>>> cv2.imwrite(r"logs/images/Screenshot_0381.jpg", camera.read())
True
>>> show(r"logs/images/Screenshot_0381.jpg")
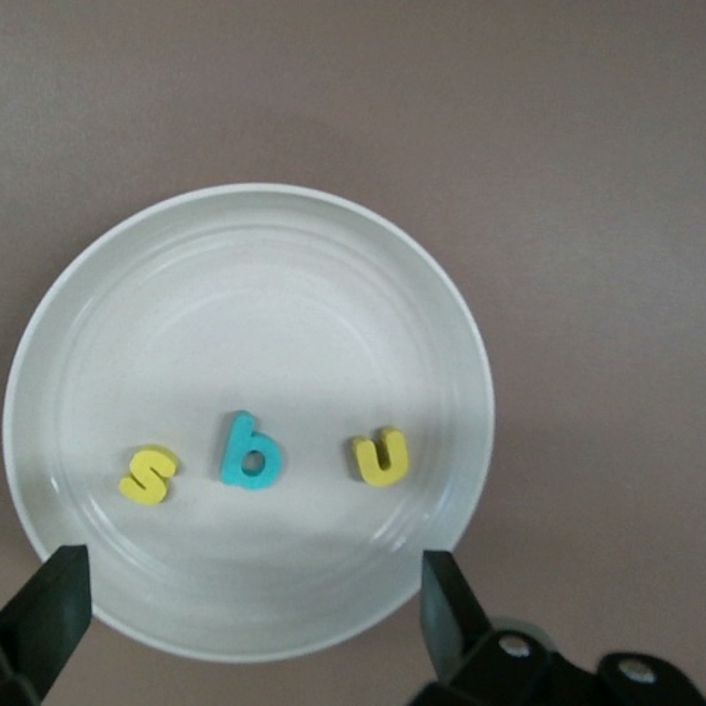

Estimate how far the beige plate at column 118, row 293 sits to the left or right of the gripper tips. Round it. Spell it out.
six centimetres left
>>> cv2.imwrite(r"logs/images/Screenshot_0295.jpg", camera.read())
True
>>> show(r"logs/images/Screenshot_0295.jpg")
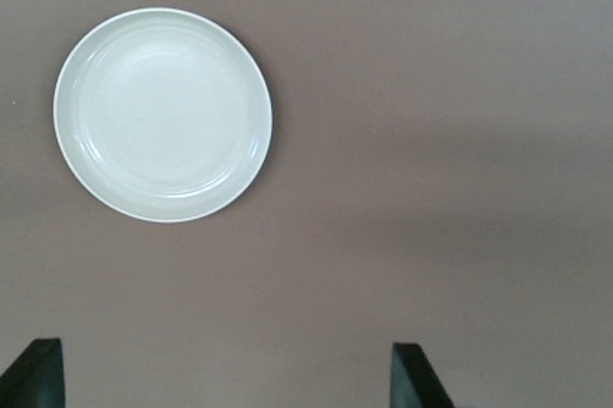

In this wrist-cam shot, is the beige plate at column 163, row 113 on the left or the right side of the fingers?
left
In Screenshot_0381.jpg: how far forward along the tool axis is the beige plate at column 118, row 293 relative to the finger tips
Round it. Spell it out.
seven centimetres
